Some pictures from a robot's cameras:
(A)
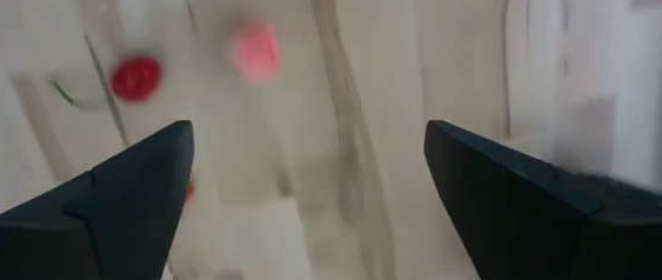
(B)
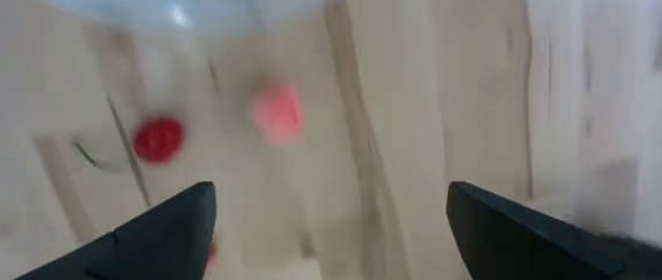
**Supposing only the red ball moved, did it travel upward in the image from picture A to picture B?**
no

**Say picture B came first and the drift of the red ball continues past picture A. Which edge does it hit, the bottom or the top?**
the top

